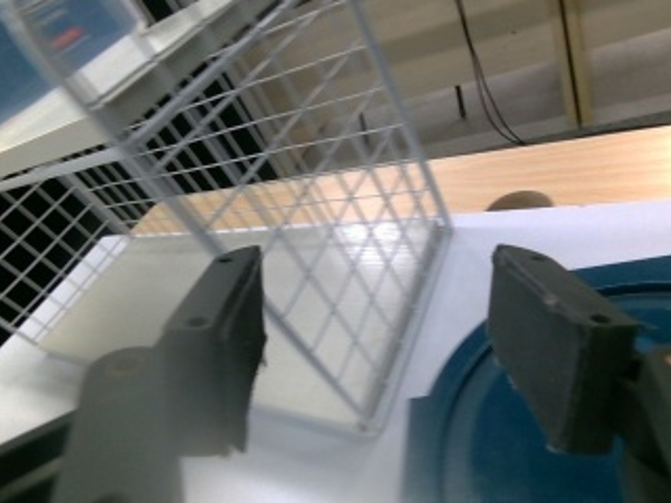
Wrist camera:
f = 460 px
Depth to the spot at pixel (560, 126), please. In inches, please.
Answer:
57.9
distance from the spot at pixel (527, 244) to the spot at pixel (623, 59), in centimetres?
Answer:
168.1
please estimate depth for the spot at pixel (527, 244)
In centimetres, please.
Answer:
28.4
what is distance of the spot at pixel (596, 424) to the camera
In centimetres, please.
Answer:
6.8
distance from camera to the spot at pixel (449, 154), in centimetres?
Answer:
164.7
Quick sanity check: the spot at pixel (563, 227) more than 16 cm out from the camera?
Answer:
Yes
